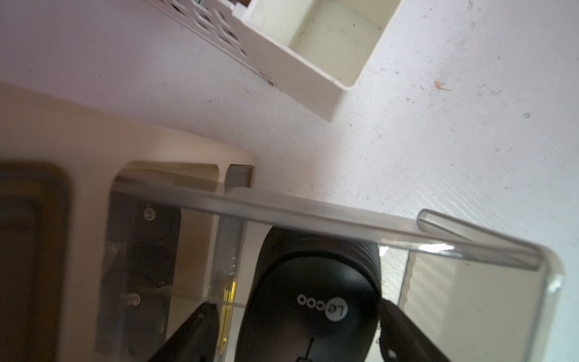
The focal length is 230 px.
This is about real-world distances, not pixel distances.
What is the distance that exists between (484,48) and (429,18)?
51 mm

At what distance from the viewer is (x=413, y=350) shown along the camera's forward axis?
0.067 m

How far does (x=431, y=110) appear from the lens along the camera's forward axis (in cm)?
19.5

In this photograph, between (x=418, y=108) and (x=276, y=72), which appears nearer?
(x=276, y=72)

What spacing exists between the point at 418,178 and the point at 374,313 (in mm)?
143

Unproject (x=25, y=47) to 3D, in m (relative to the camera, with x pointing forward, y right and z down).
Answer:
(0.220, -0.241, -0.114)

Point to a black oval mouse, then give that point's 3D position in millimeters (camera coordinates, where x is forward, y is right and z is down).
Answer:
(307,326), at (89, 7, 53)

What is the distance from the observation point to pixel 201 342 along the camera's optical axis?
8.6 cm

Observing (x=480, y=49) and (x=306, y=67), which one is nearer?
(x=306, y=67)

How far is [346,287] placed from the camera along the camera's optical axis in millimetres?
88

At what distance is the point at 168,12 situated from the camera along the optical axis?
0.204 meters

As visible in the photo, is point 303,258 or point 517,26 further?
point 517,26

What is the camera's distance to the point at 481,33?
7.42 inches

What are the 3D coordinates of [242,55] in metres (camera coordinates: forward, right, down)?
(0.183, -0.036, -0.091)

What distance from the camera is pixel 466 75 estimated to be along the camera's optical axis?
7.52 inches

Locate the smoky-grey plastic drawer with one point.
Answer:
(358, 220)

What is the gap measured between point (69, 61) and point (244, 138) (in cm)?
17.3

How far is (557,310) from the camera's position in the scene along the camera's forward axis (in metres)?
0.196

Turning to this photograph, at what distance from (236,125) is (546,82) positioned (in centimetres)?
26.0
